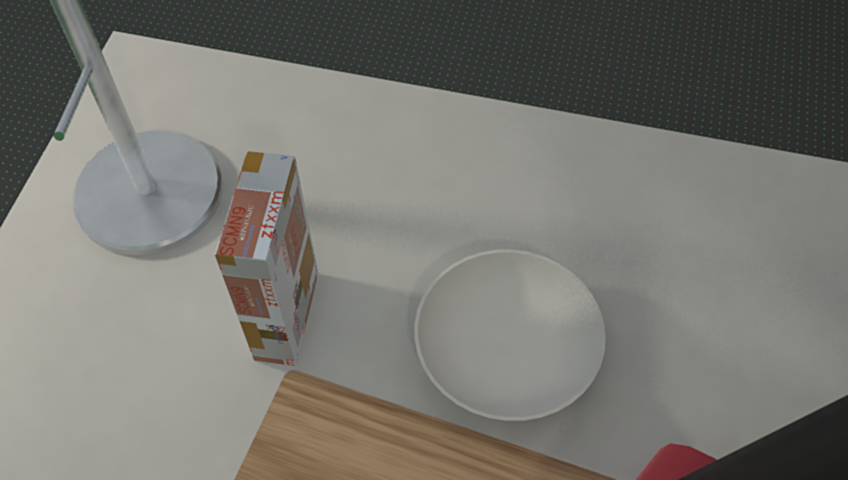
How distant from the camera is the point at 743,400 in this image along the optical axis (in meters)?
0.786

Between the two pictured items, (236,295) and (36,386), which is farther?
(36,386)

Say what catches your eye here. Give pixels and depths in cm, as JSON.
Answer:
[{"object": "bowl", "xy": [510, 335], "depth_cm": 81.5}]

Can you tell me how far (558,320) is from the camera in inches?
32.16

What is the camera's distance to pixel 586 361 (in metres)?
0.781

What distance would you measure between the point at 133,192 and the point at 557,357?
422 mm

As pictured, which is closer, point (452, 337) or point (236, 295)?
point (236, 295)

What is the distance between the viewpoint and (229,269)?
0.676 metres

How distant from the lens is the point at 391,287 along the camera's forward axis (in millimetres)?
846

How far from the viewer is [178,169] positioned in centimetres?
90.1

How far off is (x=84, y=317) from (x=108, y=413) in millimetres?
97

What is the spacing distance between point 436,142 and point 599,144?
16.1 cm

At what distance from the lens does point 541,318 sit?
82.4 centimetres

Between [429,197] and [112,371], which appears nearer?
[112,371]

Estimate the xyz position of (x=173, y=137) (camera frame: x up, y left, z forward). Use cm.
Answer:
(10.0, 24.5, 92.2)

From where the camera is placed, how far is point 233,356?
2.659 ft

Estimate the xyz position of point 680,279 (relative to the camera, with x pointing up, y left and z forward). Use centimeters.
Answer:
(-3.6, -23.1, 84.9)

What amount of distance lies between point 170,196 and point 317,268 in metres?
0.161
